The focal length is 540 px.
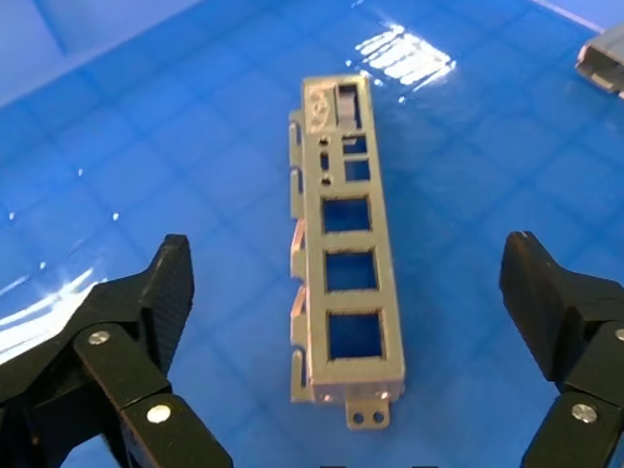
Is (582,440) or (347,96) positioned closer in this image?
(582,440)

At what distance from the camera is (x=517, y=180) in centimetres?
20.6

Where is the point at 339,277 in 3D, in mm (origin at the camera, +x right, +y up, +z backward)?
(9, -14, -177)

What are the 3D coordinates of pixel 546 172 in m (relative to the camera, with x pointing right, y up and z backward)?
(0.091, 0.024, -0.208)

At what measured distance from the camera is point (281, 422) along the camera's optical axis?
0.163m

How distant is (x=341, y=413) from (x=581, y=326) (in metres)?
0.076

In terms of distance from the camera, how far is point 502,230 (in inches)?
7.68

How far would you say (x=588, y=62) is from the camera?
23.0cm

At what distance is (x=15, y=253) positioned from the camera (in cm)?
20.5

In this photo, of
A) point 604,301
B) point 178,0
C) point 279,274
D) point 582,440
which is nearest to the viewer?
point 582,440

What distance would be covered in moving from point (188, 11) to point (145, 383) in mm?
237

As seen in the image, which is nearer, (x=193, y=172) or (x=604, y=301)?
(x=604, y=301)

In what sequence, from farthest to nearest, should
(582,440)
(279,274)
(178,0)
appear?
(178,0), (279,274), (582,440)

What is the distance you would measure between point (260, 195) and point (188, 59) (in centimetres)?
9.3

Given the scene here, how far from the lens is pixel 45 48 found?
24.9 cm

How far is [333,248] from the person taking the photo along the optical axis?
17.1 cm

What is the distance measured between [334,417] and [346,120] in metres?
0.109

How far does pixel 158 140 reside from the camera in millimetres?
232

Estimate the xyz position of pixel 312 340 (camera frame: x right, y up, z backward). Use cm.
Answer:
(0.0, -3.0, -15.3)

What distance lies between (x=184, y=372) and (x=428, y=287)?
86 millimetres

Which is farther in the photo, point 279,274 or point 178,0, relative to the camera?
point 178,0

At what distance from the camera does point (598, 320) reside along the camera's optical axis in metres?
0.117

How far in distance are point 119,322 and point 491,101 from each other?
181 mm
